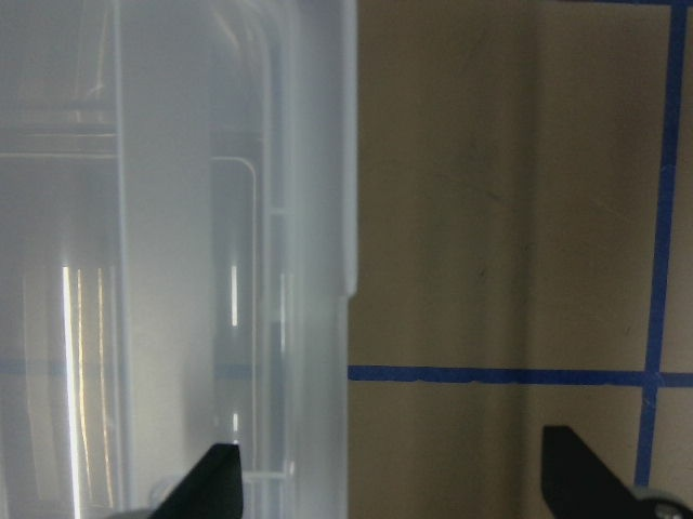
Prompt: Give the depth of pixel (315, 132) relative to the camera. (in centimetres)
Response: 30.7

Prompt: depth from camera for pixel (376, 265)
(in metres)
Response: 0.318

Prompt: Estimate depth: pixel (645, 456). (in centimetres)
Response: 33.3

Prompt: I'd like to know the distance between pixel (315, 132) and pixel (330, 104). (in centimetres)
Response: 1.9

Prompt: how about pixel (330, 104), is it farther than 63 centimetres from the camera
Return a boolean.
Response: false

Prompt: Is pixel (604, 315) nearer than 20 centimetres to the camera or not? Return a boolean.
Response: false

